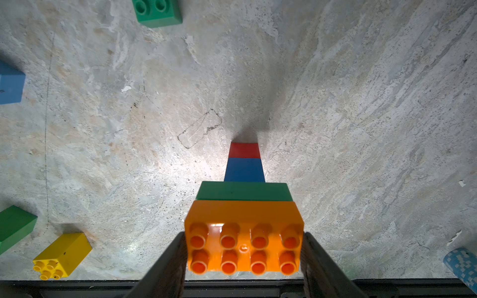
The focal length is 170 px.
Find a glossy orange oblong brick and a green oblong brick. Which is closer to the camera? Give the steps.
Glossy orange oblong brick: pixel (250, 233), depth: about 8.8 cm
Green oblong brick: pixel (221, 190), depth: about 10.9 cm
Compare the depths: 8.8 < 10.9
Closer: glossy orange oblong brick
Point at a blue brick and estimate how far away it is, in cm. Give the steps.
Pixel: (244, 170)
Edges: (226, 169), (262, 170)
Size in the image = sqrt((262 - 226)^2 + (170 - 169)^2) = 36 px
True size: about 3.3 cm
Distance from the camera = focal length * true size / size in the image = 170 * 3.3 / 36 = 15.6 cm
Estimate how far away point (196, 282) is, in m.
0.284
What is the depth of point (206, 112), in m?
0.185
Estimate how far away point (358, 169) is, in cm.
21.1
